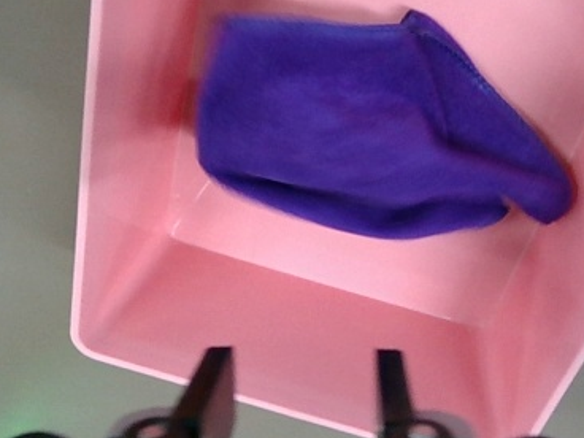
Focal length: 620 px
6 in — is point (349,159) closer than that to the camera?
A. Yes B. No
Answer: B
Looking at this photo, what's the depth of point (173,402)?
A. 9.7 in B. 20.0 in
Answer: B
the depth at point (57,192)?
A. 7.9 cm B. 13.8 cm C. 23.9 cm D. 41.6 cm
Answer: D
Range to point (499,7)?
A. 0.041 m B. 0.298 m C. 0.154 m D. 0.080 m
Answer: B
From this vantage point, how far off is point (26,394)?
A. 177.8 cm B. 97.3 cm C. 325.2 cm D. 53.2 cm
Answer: D
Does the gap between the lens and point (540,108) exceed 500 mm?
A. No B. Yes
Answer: A
